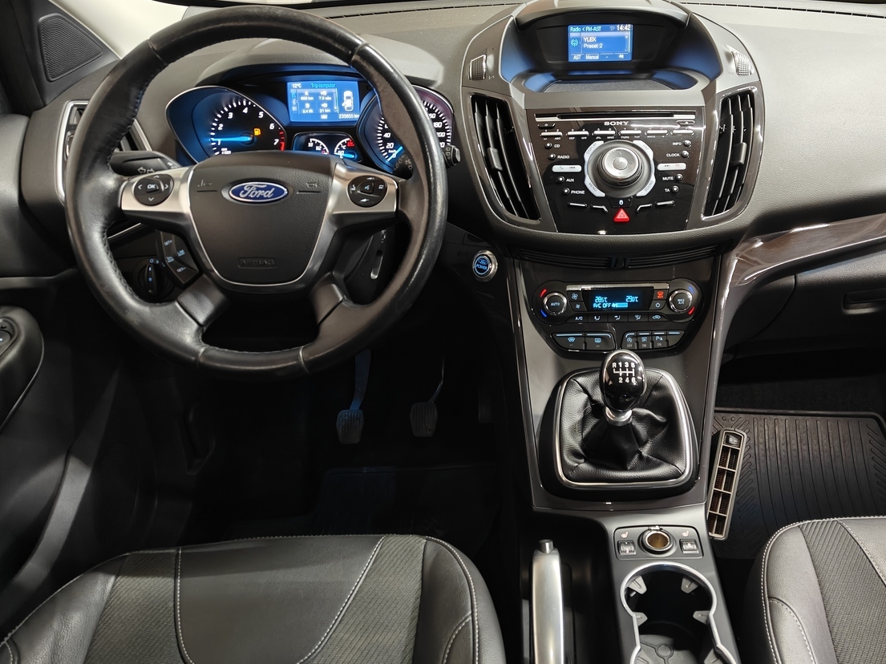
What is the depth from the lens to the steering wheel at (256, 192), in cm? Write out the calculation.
Opposite edges: (66, 190), (448, 192)
Physical span across the line of sight ≈ 39.7 cm
Apparent span = √((448 − 66)² + (192 − 190)²) = 382 px
Focal length ≈ 800 px
Distance from the camera = focal length × physical span / apparent span = 800 × 39.7 / 382 = 83.1 cm
